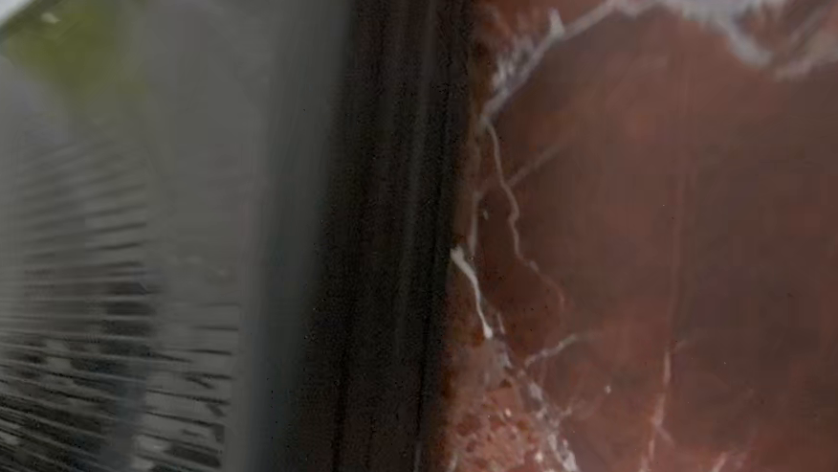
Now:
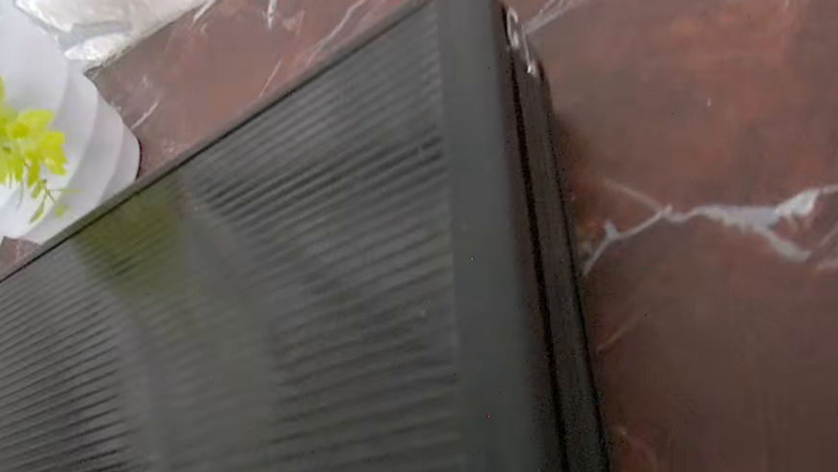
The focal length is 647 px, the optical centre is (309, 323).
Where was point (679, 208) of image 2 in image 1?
out of view
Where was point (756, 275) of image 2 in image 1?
[705, 84]
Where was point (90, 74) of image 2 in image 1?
out of view
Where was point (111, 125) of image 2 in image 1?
out of view
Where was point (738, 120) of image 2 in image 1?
out of view
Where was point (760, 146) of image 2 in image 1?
out of view
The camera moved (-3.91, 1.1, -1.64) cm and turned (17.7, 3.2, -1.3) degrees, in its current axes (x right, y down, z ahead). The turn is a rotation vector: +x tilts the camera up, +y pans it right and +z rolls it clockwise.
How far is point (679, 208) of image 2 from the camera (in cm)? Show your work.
In image 1: out of view, so can't triangulate
Estimated depth ≈ 19.2 cm
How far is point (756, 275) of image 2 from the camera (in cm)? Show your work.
In image 1: (705, 84)
Lens distortion: small, but non-square pixels can throw off triangulation
Estimated depth ≈ 17.2 cm
